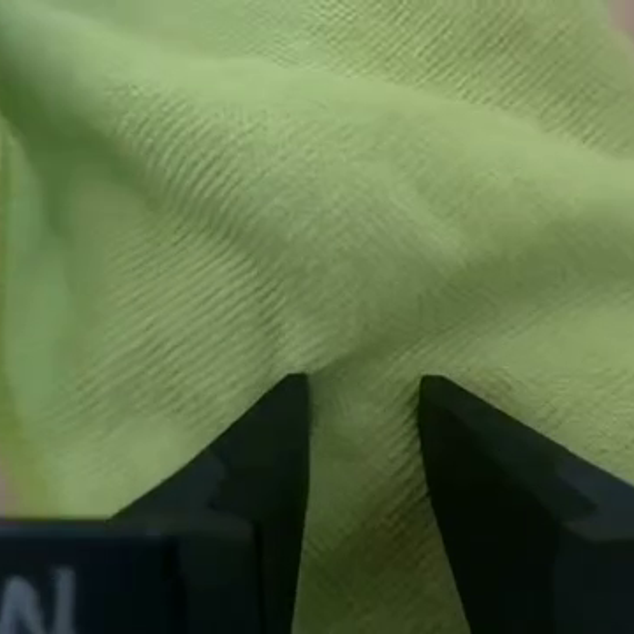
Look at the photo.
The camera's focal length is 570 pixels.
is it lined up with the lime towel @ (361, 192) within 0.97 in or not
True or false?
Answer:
False
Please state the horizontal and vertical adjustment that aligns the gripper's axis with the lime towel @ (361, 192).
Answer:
Right: 0.1 cm, up: 4.0 cm
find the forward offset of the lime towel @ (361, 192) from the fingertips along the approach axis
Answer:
~1.3 cm
